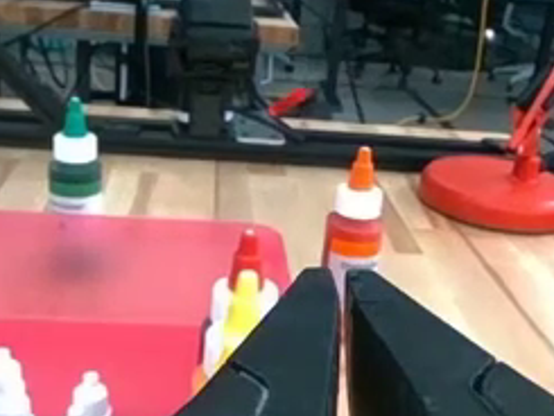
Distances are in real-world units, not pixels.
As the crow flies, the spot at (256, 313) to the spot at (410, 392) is 0.20 m.
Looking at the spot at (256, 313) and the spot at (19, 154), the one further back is the spot at (19, 154).
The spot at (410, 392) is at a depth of 0.07 m.
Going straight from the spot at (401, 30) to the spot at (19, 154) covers 3.15 m.
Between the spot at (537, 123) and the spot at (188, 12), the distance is 0.35 m.
